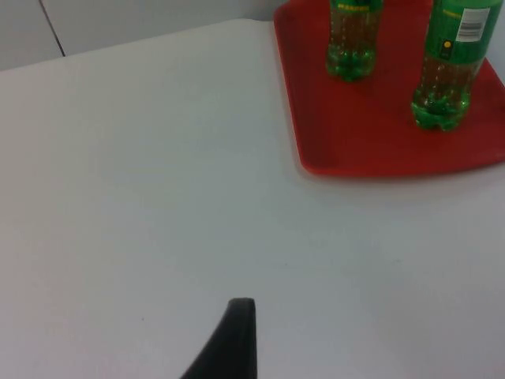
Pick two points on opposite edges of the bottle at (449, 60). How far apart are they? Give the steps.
True span ≈ 5.5 cm
Edges: (425, 54), (479, 68)
Span in pixels = √((479 - 425)² + (68 - 54)²) = 56 px
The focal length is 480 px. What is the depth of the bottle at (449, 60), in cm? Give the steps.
Depth = focal length × true span / span in pixels = 480 × 5.5 / 56 = 47.1 cm
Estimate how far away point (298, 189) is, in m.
0.518
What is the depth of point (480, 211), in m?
0.484
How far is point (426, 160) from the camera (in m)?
0.527
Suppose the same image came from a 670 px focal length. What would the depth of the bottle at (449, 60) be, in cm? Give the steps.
Depth = focal length × true span / span in pixels = 670 × 5.5 / 56 = 65.8 cm
